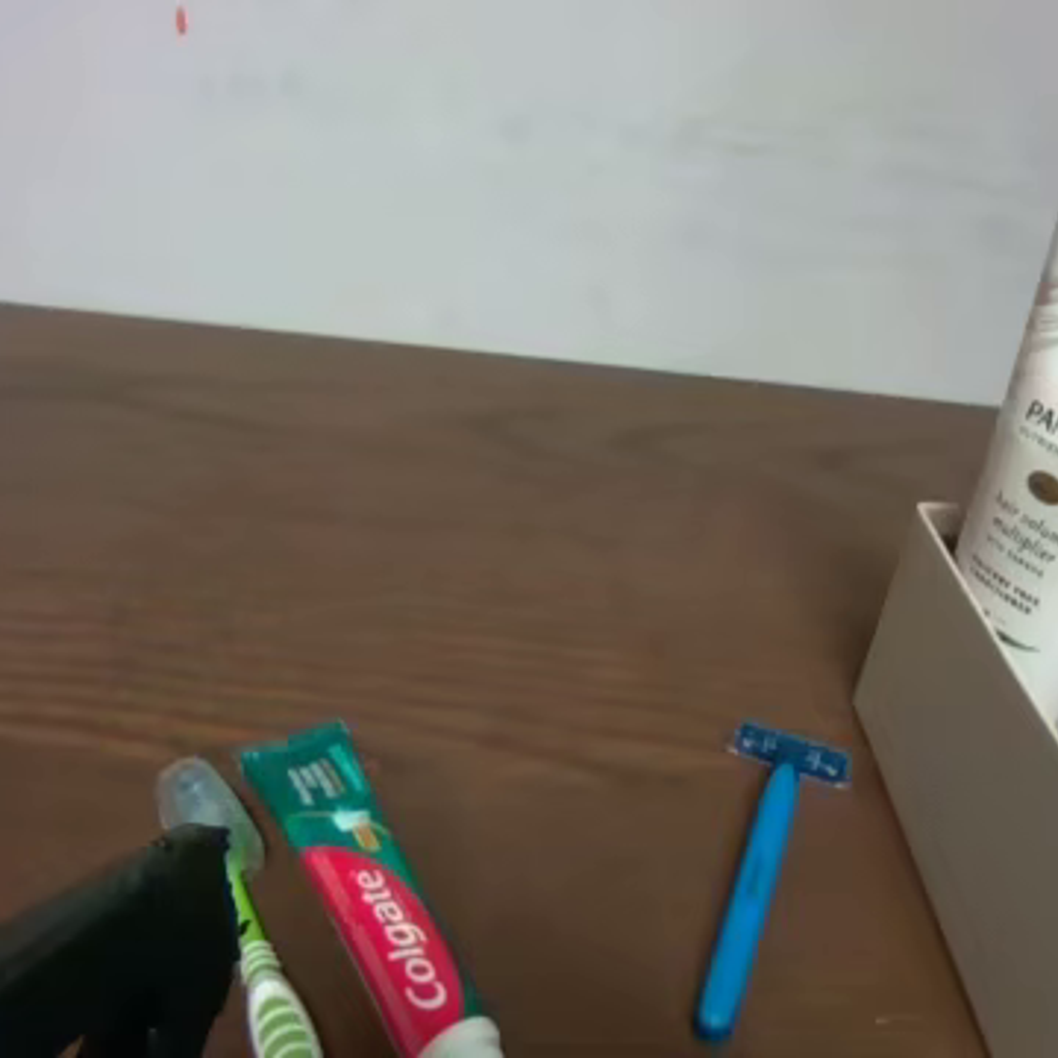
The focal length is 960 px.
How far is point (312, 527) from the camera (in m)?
0.417
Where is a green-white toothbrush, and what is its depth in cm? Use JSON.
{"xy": [198, 797], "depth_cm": 26.1}
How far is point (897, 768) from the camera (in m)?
0.323
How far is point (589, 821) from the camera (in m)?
0.304
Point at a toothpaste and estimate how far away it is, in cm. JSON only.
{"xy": [307, 780], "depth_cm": 28.5}
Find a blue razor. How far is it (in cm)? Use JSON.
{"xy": [792, 753], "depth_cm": 33.5}
